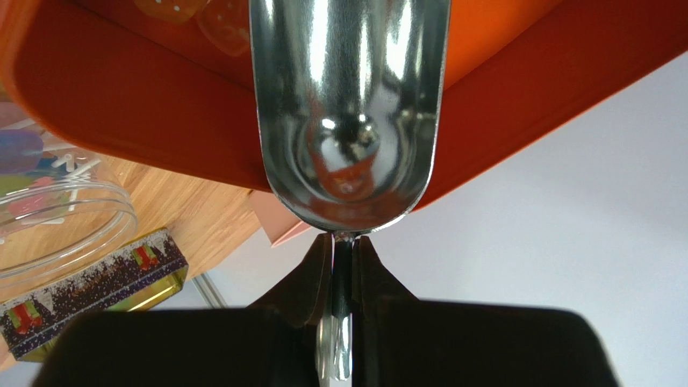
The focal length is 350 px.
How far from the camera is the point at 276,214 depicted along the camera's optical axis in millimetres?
479

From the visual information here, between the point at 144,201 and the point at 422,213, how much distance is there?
0.45 m

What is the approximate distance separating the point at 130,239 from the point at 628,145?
2.134ft

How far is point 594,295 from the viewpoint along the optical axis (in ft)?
1.72

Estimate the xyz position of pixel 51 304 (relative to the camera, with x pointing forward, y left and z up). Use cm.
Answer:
(33.9, 28.4, -11.1)

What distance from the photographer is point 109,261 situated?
0.37 metres

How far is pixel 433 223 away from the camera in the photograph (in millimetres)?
622

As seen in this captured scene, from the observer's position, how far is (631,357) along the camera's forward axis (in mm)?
517

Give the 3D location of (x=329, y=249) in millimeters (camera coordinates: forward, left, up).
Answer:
(112, 3, -18)

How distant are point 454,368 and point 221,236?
672 millimetres

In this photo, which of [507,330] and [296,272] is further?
[296,272]

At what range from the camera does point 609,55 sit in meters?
0.16

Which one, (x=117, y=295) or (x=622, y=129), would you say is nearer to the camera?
(x=117, y=295)

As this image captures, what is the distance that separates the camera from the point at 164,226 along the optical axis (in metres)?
0.42

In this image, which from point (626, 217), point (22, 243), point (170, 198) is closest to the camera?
point (22, 243)

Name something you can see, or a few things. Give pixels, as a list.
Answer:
- candies (218, 20)
- scoop (347, 105)

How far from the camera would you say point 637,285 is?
1.631 ft

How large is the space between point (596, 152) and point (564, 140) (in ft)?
0.15
